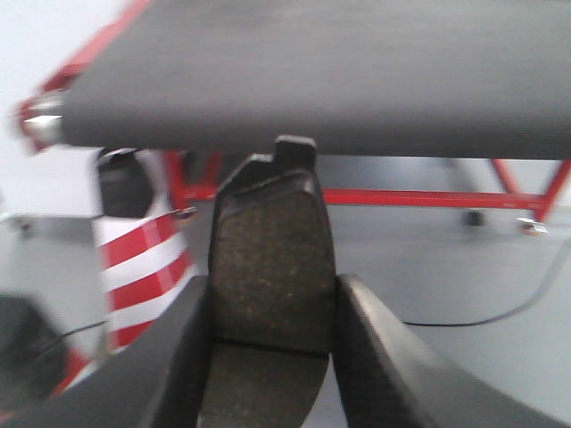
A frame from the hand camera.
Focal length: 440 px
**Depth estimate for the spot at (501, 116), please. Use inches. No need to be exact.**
27in

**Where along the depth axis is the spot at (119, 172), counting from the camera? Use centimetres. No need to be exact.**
90cm

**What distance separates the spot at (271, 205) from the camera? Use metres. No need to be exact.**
0.11m

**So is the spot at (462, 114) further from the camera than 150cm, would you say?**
no

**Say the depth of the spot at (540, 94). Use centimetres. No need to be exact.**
71cm

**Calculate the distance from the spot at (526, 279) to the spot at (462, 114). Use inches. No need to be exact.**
41in

